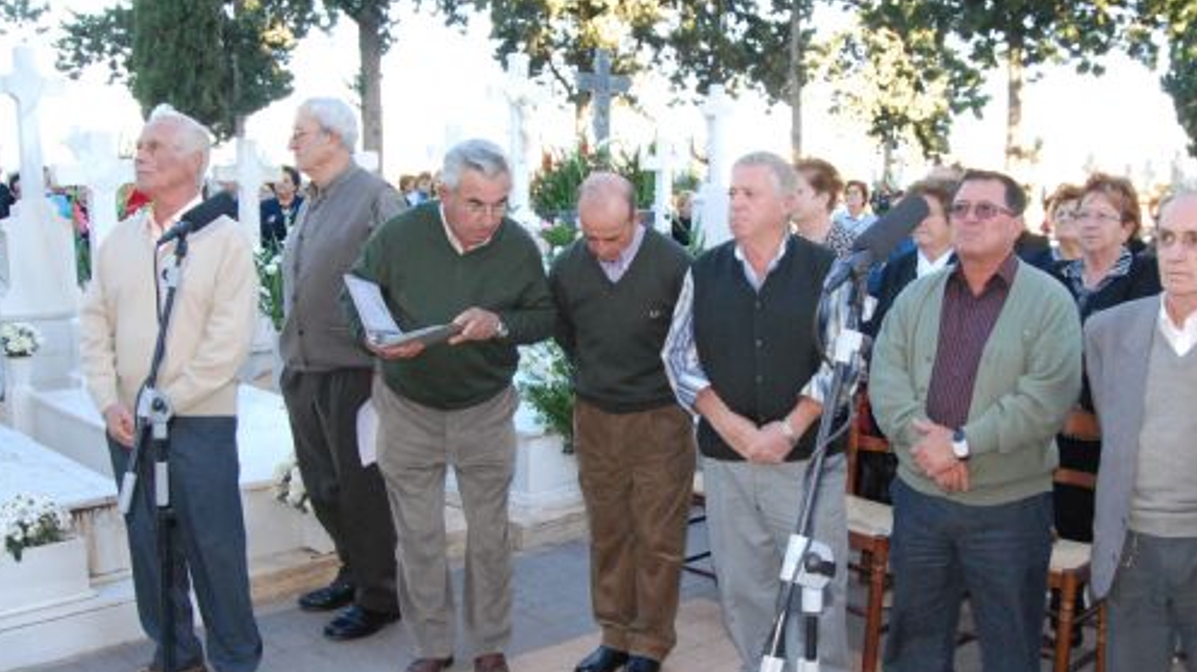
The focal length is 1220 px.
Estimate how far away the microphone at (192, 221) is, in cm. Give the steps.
Edge pixels: (157, 240), (237, 203)
Physical size across the view ≈ 27.9 cm
Apparent size = √((237 − 157)² + (240 − 203)²) = 88 px
Distance = focal length × physical size / apparent size = 1220 × 27.9 / 88 = 386.8 cm
